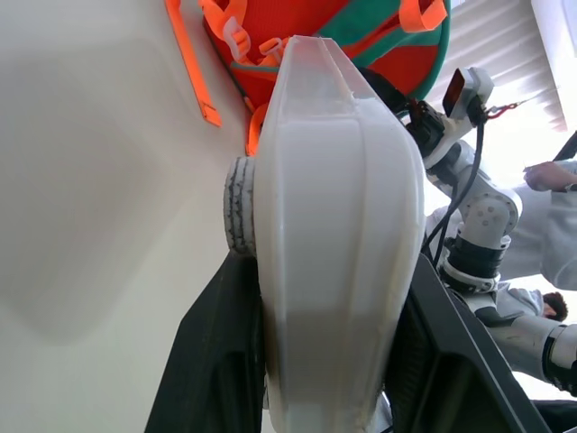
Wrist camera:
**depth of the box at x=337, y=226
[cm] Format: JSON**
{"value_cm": 5.4}

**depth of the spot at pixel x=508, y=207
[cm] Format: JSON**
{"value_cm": 35.6}

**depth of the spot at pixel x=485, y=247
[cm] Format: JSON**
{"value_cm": 37.1}

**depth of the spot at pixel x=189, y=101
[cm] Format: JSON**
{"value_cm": 26.5}

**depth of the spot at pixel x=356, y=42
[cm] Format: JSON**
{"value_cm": 34.9}

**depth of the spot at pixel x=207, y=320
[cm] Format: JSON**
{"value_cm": 5.8}

